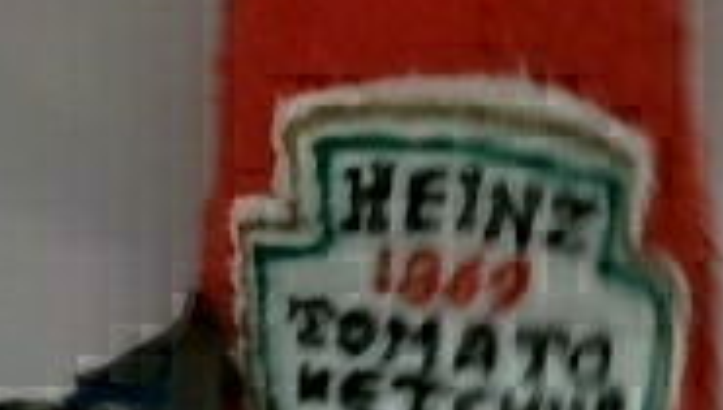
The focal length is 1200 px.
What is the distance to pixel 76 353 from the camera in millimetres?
181

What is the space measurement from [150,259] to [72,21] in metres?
0.038

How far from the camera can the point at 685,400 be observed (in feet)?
0.542

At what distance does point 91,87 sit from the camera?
0.592 ft

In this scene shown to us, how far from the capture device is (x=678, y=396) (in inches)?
6.48

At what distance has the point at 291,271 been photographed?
0.158 m

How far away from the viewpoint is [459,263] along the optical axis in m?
0.158

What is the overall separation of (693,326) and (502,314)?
26 millimetres

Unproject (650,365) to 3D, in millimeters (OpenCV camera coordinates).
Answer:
(37, 21, 162)

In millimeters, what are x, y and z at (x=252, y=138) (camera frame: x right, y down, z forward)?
(-14, -9, 158)

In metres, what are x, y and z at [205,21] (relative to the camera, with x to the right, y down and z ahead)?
(-0.024, -0.028, 0.181)

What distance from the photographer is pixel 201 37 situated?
181 millimetres

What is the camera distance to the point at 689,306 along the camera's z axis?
0.163m

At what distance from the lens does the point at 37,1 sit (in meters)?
0.179
